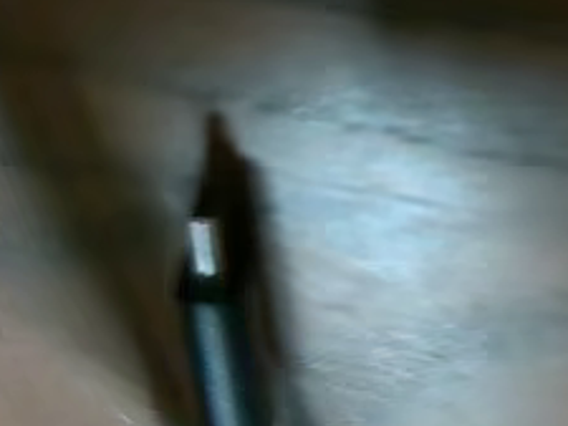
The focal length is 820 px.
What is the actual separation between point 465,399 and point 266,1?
0.054 meters

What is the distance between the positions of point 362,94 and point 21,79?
1.14 inches

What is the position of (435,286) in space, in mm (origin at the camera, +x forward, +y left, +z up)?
(87, -16, -8)

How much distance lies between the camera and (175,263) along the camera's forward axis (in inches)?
3.48

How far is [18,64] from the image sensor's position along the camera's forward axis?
0.250 ft

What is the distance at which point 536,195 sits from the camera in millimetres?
78

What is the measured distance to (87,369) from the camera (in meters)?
0.100

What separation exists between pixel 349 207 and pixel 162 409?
0.125ft

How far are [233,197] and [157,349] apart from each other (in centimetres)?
2.4

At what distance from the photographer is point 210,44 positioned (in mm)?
73

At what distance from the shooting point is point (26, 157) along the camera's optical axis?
3.24 inches

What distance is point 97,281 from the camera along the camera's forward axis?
9.1cm

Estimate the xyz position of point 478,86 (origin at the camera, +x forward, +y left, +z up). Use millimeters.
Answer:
(71, -17, 11)

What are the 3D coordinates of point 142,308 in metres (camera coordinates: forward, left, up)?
(0.093, 0.014, -0.010)

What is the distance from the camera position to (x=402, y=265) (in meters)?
0.085

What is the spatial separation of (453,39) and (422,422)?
52 mm

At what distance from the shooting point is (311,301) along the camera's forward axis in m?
0.090

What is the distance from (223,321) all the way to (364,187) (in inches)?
0.81
